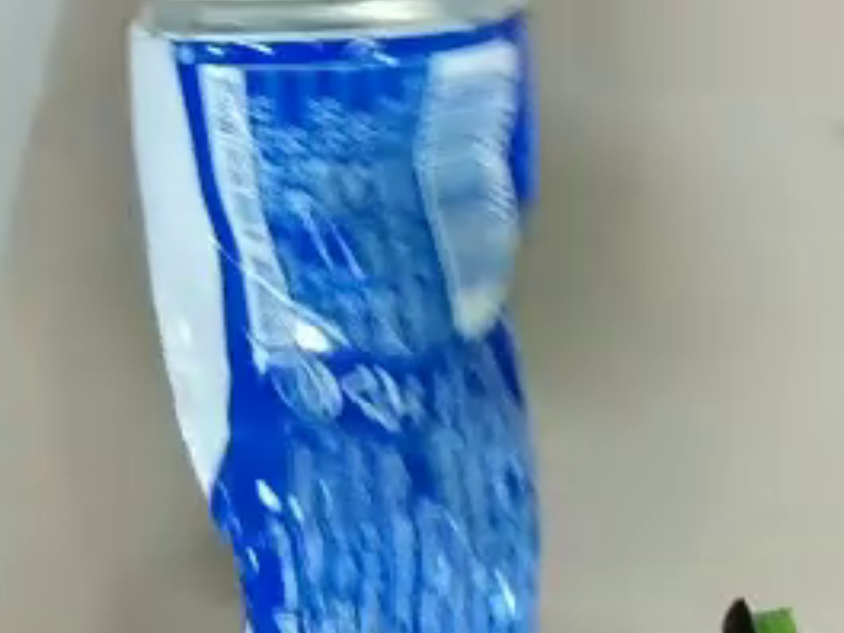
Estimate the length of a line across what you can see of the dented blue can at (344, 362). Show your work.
Physical span: about 4.9 cm
Endpoints: (163, 364), (515, 361)
Apparent span = sqrt((515 - 163)^2 + (364 - 361)^2) = 352 px
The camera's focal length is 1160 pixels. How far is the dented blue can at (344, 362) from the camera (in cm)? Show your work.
Distance from the camera = focal length * physical span / apparent span = 1160 * 4.9 / 352 = 16.1 cm
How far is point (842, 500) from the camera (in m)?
0.22
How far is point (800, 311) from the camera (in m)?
0.20
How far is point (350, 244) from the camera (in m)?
0.14
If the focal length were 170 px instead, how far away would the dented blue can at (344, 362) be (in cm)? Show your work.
Distance from the camera = focal length * physical span / apparent span = 170 * 4.9 / 352 = 2.4 cm
